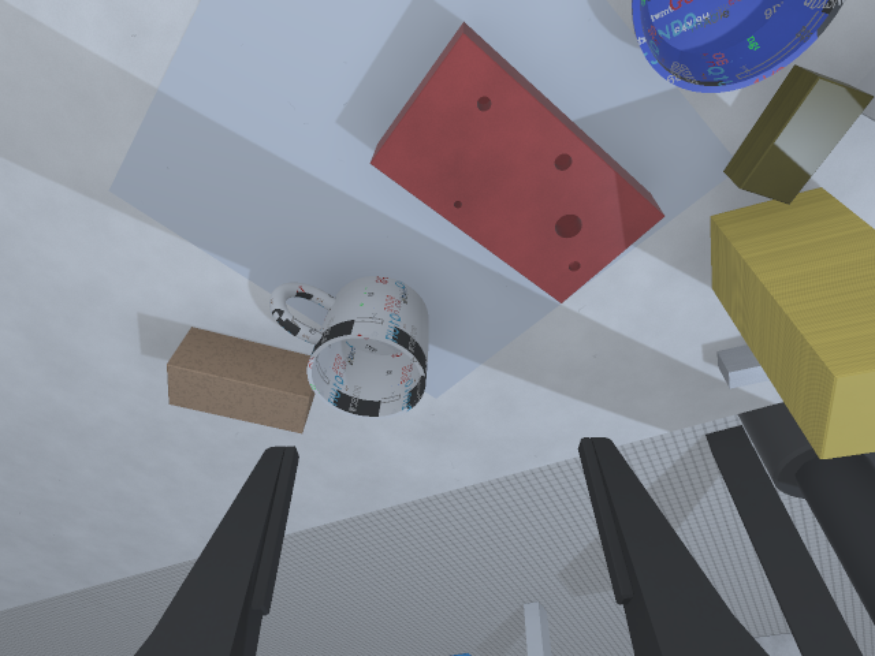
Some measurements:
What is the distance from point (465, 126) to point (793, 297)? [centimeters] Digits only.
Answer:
18
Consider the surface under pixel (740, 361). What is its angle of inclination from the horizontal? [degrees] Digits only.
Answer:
90
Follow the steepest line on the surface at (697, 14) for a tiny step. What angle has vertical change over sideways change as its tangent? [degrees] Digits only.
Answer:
0
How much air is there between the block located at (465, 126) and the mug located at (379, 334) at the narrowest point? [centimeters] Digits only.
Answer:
7
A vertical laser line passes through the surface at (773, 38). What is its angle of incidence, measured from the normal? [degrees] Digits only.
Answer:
65
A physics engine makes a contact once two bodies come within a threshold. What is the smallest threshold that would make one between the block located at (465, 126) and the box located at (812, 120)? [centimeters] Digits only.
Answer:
4
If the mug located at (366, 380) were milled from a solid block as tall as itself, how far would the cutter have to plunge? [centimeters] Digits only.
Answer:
6
